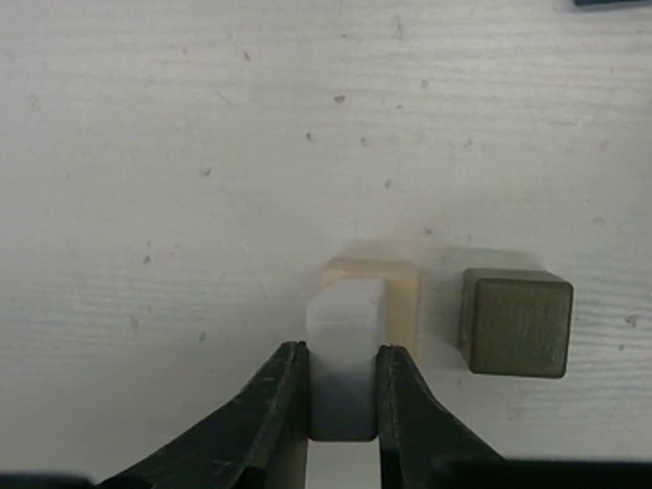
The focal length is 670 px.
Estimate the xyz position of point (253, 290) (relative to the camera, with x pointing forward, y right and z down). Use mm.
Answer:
(229, -24, 16)

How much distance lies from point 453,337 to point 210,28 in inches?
5.11

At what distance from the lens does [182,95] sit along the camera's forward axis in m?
0.226

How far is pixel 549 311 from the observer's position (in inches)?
7.56

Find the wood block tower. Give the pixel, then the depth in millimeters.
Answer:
(510, 352), 195 millimeters

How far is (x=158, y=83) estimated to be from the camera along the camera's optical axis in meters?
0.227

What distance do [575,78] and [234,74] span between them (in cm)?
11.1

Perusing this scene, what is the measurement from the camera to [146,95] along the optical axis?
227 mm

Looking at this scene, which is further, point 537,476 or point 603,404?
point 603,404

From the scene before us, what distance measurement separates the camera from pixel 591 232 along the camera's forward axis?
21.7 centimetres

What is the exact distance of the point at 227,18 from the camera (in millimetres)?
224

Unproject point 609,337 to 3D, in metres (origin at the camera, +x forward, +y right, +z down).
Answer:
(0.219, 0.096, 0.031)

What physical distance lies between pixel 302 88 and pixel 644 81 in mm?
111

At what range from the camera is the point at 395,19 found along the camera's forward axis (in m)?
0.219

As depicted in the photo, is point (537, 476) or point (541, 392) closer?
point (537, 476)

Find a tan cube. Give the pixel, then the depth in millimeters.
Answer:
(402,297), 201 millimeters

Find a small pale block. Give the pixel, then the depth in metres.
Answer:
(344, 332), 0.141 metres

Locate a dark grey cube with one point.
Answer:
[517, 316]

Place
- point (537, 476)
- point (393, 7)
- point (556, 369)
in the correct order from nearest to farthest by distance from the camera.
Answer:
point (537, 476), point (556, 369), point (393, 7)

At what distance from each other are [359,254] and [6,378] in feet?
0.432

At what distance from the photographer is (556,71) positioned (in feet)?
0.705
